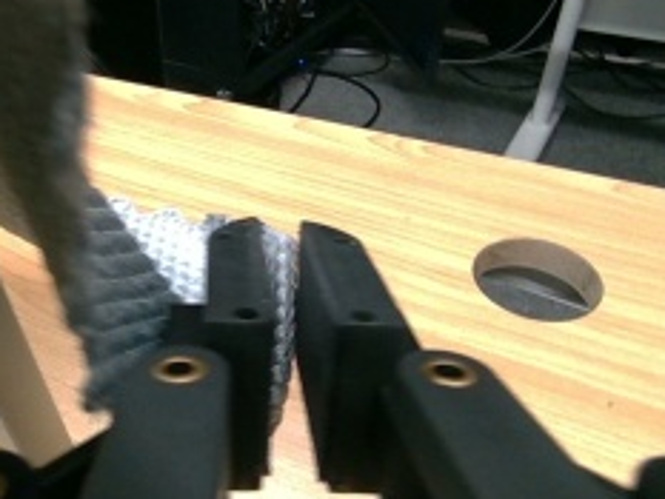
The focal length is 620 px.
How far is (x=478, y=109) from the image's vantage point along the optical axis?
1.636 metres

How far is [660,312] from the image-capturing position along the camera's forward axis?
0.858 ft

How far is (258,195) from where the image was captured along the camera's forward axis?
315mm

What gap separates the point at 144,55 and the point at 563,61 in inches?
37.01

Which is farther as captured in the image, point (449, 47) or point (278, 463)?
point (449, 47)

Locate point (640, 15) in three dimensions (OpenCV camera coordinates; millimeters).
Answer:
(600, -464, 1346)

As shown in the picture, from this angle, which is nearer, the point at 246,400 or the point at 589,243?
the point at 246,400

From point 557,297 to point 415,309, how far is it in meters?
0.057

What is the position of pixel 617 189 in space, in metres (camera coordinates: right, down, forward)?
(0.133, -0.028, 0.321)

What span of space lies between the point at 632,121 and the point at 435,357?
1.692 meters

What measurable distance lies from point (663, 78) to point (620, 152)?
0.403m

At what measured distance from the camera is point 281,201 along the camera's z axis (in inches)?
12.32

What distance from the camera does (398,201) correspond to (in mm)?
314

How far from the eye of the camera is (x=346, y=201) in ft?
1.029

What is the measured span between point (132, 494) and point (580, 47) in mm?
1938

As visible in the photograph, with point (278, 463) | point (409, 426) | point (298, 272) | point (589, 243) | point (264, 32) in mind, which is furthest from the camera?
point (264, 32)

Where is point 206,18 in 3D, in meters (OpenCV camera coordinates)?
(-0.297, -0.545, 1.434)

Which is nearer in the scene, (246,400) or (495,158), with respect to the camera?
(246,400)

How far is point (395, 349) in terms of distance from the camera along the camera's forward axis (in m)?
0.077

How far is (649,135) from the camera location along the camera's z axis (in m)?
1.542

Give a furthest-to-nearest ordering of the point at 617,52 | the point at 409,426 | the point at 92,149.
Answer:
the point at 617,52, the point at 92,149, the point at 409,426

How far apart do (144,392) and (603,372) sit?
21.2cm

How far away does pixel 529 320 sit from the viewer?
0.841 feet
